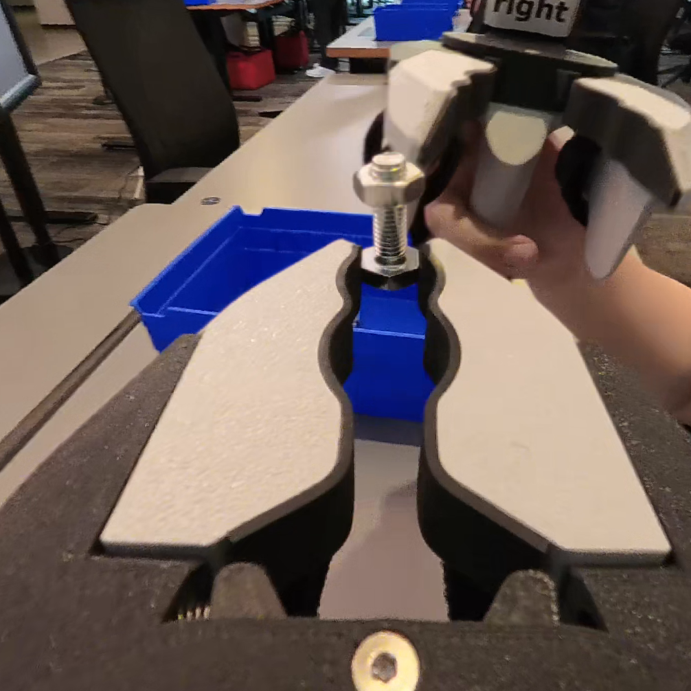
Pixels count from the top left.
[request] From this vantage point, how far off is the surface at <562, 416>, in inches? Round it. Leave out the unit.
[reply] 3
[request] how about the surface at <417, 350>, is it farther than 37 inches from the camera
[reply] No.
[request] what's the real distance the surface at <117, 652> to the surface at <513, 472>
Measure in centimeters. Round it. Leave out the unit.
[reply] 5
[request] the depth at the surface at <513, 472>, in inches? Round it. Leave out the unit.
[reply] 3
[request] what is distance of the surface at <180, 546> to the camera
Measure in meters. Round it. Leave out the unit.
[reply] 0.07
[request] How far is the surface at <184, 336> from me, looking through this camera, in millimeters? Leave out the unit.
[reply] 97
